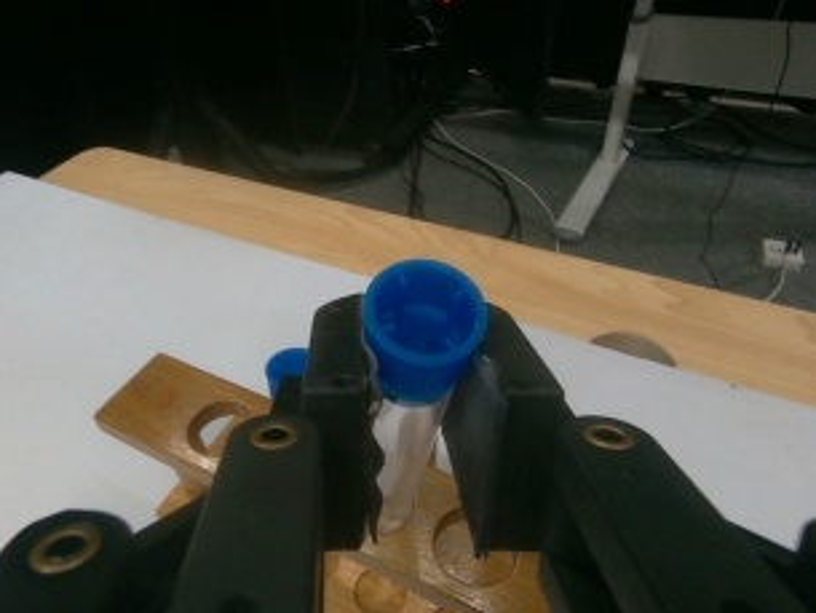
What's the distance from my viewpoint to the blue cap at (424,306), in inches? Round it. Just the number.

4

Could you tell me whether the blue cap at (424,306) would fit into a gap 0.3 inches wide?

no

